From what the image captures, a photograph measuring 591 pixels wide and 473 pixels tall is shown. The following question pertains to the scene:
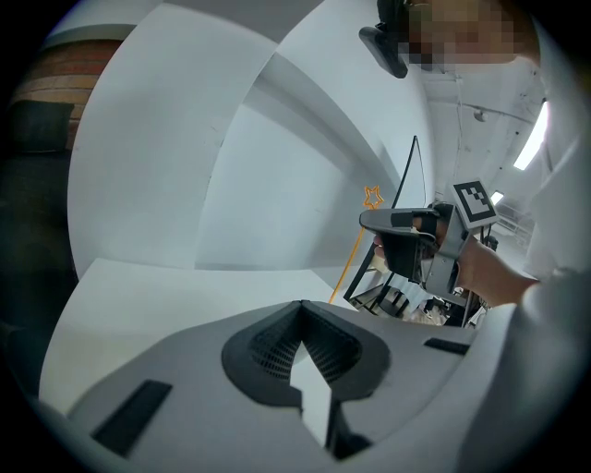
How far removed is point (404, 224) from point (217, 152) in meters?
0.392

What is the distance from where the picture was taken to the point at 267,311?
0.288ft

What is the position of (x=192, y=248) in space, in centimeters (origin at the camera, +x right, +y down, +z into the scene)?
(-28.1, 3.5, 33.3)

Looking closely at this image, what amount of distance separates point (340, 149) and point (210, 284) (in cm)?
84.6

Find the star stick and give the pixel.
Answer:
[372, 196]

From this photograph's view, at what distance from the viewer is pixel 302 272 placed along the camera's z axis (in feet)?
2.029

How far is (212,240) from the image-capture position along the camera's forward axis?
0.514 meters

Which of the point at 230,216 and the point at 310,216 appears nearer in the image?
the point at 230,216

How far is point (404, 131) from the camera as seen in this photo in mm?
762

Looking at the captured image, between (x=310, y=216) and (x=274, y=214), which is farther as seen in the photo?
(x=310, y=216)

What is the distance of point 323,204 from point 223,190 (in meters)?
0.526

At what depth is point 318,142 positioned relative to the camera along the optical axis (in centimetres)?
59.0

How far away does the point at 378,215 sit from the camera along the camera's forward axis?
7.04 inches

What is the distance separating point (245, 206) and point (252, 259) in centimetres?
26.2

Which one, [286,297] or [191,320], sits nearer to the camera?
[191,320]

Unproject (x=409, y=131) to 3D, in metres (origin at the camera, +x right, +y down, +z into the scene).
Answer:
(0.962, -0.881, 0.811)

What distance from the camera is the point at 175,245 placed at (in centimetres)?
30.2

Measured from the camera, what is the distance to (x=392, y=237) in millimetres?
178
